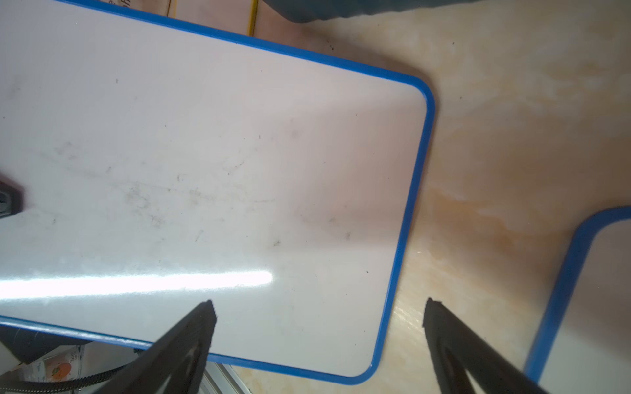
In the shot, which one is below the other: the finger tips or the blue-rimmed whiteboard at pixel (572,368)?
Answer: the blue-rimmed whiteboard at pixel (572,368)
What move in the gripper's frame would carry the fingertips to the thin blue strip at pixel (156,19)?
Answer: left 9.8 cm, up 11.6 cm, forward 10.1 cm
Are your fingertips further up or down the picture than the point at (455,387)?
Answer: up
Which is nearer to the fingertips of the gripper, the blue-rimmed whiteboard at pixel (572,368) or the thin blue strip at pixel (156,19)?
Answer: blue-rimmed whiteboard
